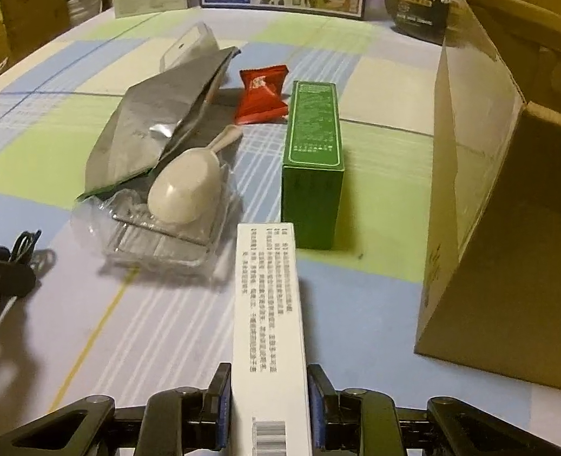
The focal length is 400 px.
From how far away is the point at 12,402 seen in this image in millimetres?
151

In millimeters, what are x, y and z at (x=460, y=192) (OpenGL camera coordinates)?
(77, 17, -163)

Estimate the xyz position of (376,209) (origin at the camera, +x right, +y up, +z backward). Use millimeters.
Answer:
(63, 13, -261)

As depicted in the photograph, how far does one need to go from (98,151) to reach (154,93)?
57 mm

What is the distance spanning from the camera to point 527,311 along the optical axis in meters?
0.138

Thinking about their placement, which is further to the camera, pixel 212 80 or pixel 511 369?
pixel 212 80

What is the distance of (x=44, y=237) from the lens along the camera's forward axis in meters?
0.233

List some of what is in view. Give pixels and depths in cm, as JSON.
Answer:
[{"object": "open cardboard box", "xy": [557, 205], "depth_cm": 10.6}, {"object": "long white ointment box", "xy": [267, 313], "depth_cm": 13.7}]

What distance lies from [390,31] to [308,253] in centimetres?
48.4

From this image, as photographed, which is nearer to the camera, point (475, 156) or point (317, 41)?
point (475, 156)

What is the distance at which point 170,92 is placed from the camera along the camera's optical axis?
10.76 inches

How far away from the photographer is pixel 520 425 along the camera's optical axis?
151 millimetres

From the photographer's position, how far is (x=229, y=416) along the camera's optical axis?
0.106m

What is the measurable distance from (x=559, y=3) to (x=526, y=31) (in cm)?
40.3

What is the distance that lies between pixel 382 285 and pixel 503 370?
0.261 ft

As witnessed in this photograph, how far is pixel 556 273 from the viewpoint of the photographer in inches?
4.81

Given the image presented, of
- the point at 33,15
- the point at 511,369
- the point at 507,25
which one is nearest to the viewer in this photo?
the point at 511,369

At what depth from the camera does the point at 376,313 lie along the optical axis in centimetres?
20.0
